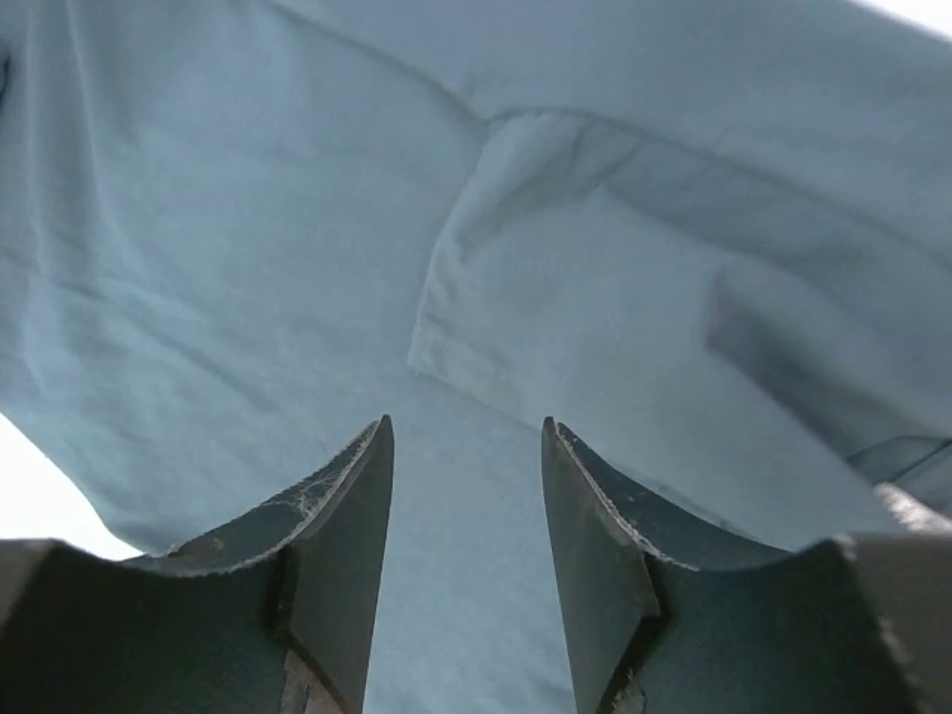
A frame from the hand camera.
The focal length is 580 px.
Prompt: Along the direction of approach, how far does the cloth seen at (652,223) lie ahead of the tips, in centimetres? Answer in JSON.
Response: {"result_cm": 10.5}

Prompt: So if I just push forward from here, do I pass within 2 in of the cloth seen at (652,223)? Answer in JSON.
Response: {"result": false}

